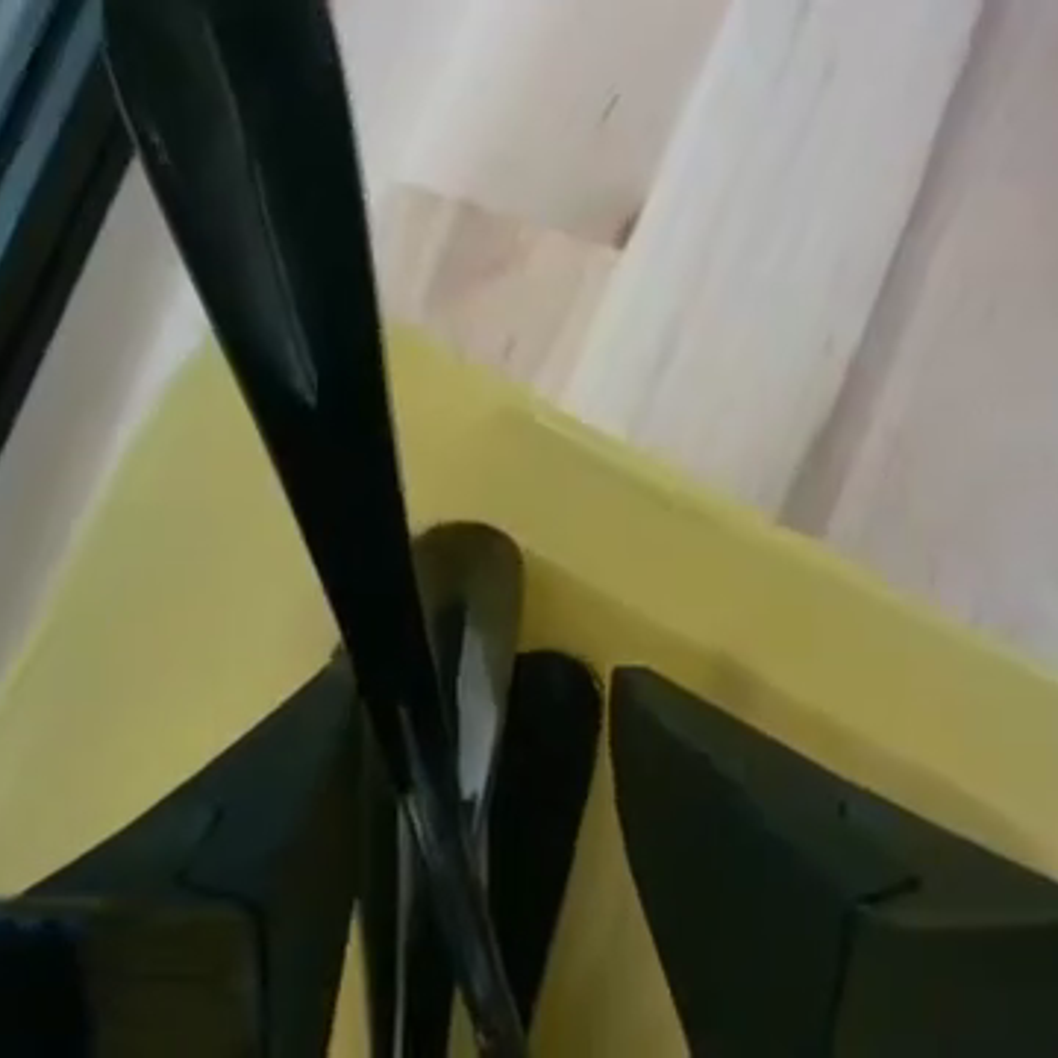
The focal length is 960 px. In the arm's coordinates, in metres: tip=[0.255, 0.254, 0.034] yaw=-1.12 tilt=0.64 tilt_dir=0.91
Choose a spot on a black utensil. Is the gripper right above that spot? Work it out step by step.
Black utensil: pixel (310, 354)
Spot straight below the gripper: (490, 703)
Error right in the picture ≈ 0.002 m
Error up in the picture ≈ 0.019 m
Picture right, in the arm's axes = (cos(yaw), sin(yaw)) = (cos(-1.12), sin(-1.12)) = (0.436, -0.900)
Picture up, in the arm's axes = (-sin(yaw), cos(yaw)) = (0.900, 0.436)
Move = error right * picture right + error up * picture up = 0.002 * (0.436, -0.900) + 0.019 * (0.900, 0.436) = (0.018, 0.006) m
New position = tip + move = (0.255, 0.254) + (0.018, 0.006) = (0.273, 0.260) m
Distance to move = sqrt(0.018^2 + 0.006^2) = 0.019 m
Lined up (within 0.02 m)? 0.019 < 0.02, so yes
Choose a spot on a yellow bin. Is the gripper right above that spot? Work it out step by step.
Yellow bin: pixel (777, 601)
Spot straight below the gripper: (490, 703)
Error right in the picture ≈ 0.033 m
Error up in the picture ≈ 0.016 m
Picture right, in the arm's axes = (cos(yaw), sin(yaw)) = (cos(-1.12), sin(-1.12)) = (0.436, -0.900)
Picture up, in the arm's axes = (-sin(yaw), cos(yaw)) = (0.900, 0.436)
Move = error right * picture right + error up * picture up = 0.033 * (0.436, -0.900) + 0.016 * (0.900, 0.436) = (0.029, -0.023) m
New position = tip + move = (0.255, 0.254) + (0.029, -0.023) = (0.284, 0.231) m
Distance to move = sqrt(0.029^2 + (-0.023)^2) = 0.037 m
Lined up (within 0.02 m)? 0.037 >= 0.02, so no
